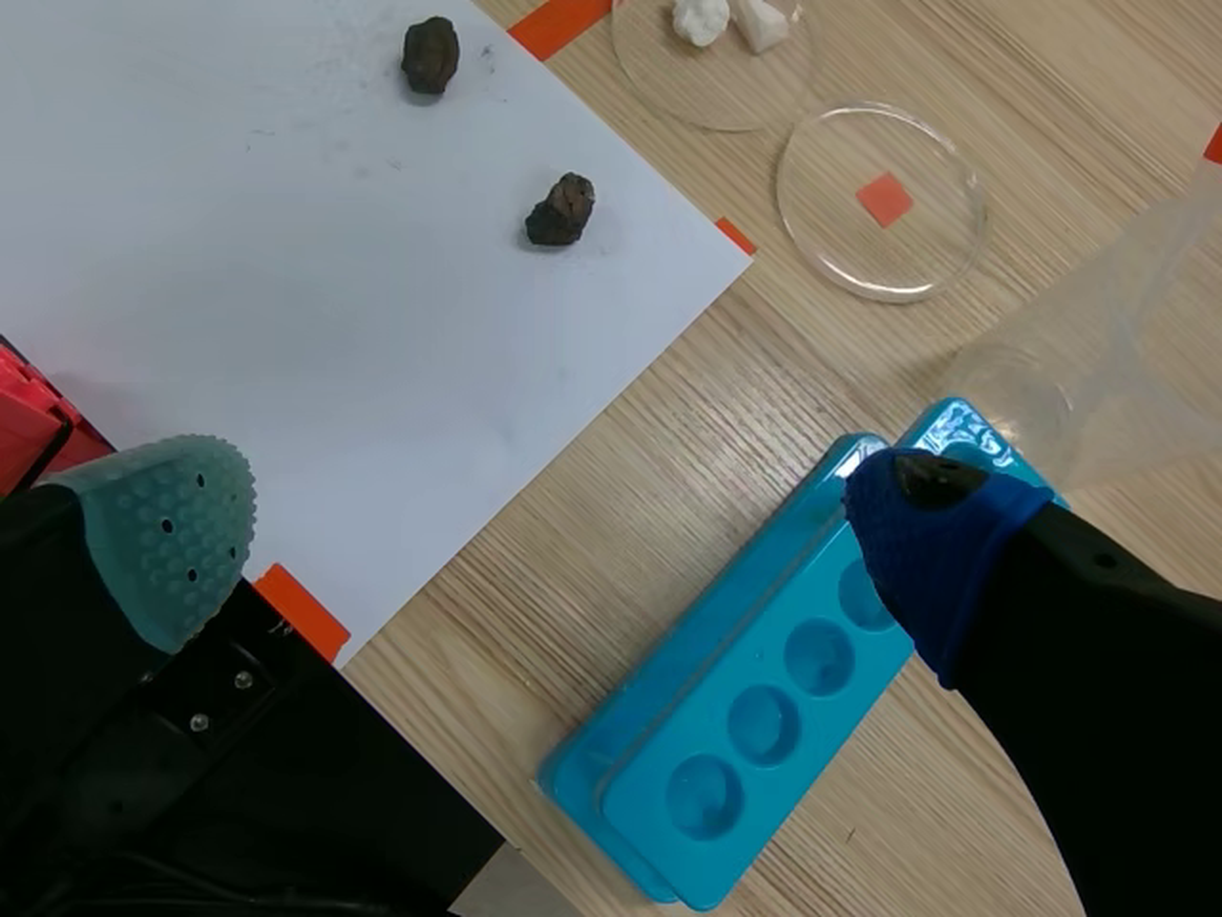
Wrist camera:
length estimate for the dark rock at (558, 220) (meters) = 0.029
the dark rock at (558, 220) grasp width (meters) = 0.016
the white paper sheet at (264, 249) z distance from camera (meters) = 0.264
